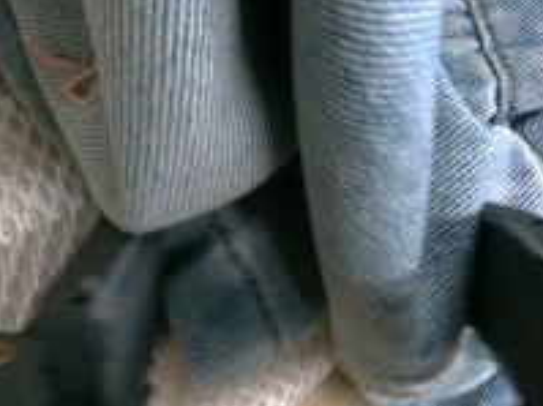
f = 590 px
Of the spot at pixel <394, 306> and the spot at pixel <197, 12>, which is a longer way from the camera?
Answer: the spot at pixel <394, 306>
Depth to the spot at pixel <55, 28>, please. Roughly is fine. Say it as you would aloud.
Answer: eighty-two millimetres
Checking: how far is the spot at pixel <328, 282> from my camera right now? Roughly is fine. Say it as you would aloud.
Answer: eighty-nine millimetres
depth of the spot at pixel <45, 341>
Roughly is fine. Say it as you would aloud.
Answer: sixty-five millimetres
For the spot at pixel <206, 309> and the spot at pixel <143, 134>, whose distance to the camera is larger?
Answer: the spot at pixel <206, 309>
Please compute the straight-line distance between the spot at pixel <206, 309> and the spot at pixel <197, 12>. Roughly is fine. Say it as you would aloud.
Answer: forty-five millimetres
